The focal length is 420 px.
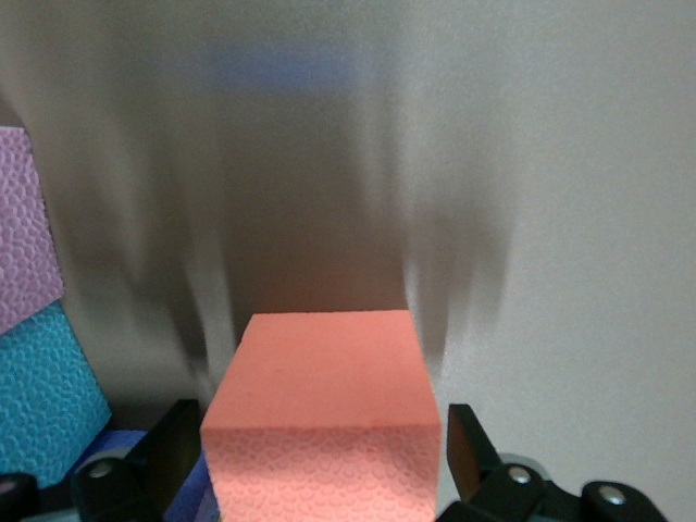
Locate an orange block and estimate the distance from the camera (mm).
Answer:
[323, 420], 103 mm

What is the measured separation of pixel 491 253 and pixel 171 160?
0.113 m

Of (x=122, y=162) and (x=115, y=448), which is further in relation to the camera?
(x=115, y=448)

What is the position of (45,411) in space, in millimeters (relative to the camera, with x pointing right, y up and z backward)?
(-108, -51, -147)

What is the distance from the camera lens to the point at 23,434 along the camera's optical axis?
0.138 metres

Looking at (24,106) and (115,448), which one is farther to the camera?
(115,448)

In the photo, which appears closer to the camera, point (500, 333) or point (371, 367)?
point (371, 367)

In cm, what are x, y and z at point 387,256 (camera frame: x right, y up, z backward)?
(1.3, 0.3, -14.9)

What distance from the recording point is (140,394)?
17.3cm

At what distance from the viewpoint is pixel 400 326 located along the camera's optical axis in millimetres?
146

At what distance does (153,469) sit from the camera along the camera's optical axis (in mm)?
116

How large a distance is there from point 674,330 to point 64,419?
231mm

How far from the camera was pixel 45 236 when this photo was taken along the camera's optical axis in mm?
146

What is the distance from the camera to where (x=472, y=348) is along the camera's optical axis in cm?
16.3

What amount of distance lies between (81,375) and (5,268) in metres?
0.055

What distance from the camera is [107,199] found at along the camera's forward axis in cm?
14.3

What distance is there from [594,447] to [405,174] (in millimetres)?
144

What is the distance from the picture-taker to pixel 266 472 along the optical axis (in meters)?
0.106
